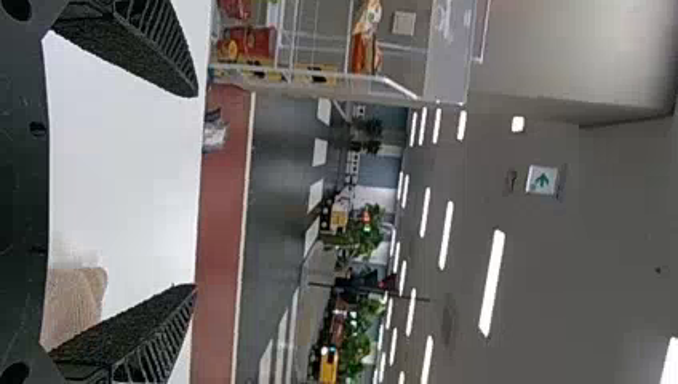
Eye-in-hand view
Q1. Along the viewing direction, how far away is the point at x=626, y=351, in feet?
A1. 6.8 feet

Q2. Let me know whether the point at x=602, y=16 is farther from the camera than 4 feet.
A2. Yes

Q3. Which is more close to camera, the point at x=536, y=274 or the point at x=387, y=280?
A3. The point at x=536, y=274

Q4. Would the point at x=301, y=303 be more than 47 feet from the camera in this shot?
A4. No

Q5. Give me the depth of the point at x=226, y=340. In feet, please.
A5. 10.0 feet

Q6. Now find how far the point at x=387, y=280 is from the point at x=301, y=303. In feet, please.
A6. 5.8 feet

Q7. Work out how far the point at x=277, y=79 is from the camera's viewpoint. In feet, please.
A7. 7.0 feet

